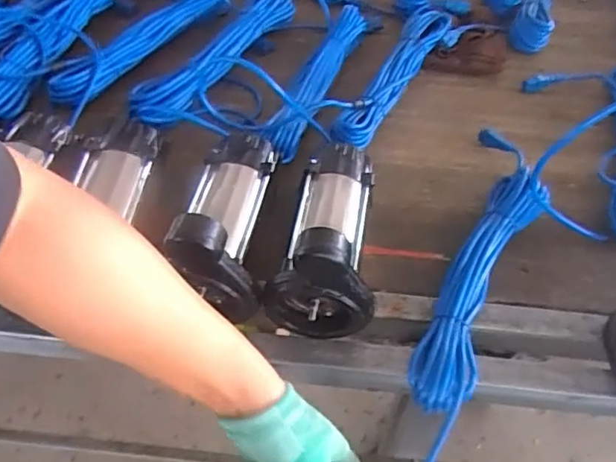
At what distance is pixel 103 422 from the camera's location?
1391mm

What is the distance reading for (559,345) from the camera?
66.9 cm

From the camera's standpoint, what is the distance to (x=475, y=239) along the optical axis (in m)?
0.696

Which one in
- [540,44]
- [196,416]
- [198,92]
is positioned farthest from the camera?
[196,416]

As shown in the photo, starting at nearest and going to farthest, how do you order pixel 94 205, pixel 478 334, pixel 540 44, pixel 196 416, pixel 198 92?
pixel 94 205 < pixel 478 334 < pixel 198 92 < pixel 540 44 < pixel 196 416

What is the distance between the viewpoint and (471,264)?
671 millimetres

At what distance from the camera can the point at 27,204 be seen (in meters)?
0.377

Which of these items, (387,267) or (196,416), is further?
(196,416)

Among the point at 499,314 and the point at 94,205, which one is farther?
the point at 499,314

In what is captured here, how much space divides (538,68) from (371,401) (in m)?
0.884

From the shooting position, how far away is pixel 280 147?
785 mm

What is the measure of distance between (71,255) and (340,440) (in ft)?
0.878

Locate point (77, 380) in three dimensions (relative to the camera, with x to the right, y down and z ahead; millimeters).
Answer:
(-567, 369, 1442)

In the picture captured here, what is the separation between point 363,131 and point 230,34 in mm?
320

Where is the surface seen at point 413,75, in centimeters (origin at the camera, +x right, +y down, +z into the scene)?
(17.1, -25.2, 90.8)

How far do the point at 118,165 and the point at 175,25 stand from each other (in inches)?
15.04

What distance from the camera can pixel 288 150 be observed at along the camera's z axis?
79.2 centimetres

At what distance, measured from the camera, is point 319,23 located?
3.349 feet

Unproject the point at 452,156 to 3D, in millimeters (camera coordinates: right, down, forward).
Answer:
(214, -111, 821)

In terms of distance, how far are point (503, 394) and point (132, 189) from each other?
0.512 metres

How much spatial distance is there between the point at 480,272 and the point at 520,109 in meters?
0.347

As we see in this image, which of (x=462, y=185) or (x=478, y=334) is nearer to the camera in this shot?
(x=478, y=334)

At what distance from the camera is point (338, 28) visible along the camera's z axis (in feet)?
3.033
